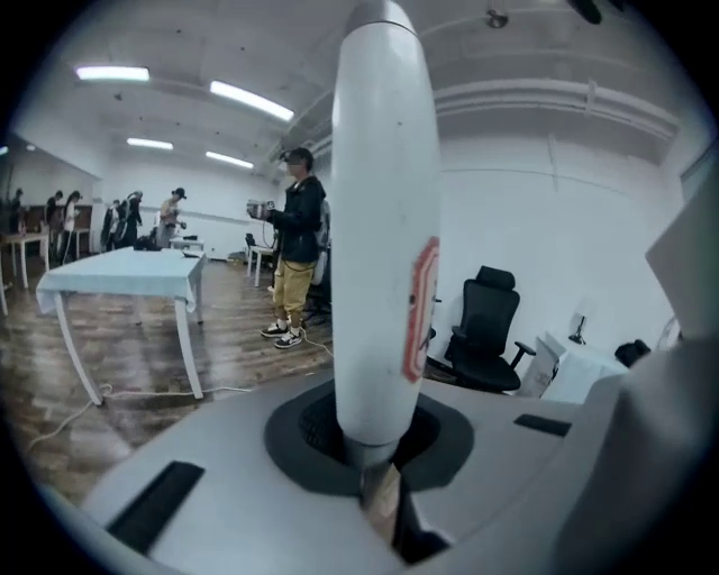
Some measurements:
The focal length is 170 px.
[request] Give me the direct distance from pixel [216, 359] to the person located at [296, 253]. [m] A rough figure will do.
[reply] About 1.1m.
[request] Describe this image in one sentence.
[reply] A fisheye view from a robot shows a large white column in front, with people and tables in a white-walled room behind it.
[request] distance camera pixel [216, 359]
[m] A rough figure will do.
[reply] About 1.0m.
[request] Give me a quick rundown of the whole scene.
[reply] It's a wide fisheye shot of a room with white walls and a wood-look floor, partly blocked by a white column with a red marking. On the left there's a table with a pale blue cloth, and several people are standing around, one in a dark jacket and tan pants. A black office chair sits on the right near another covered table.
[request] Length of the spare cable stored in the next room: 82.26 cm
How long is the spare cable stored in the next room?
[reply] The spare cable is 82.26 cm long.
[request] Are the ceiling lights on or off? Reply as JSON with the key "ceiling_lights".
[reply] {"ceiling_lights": "on"}
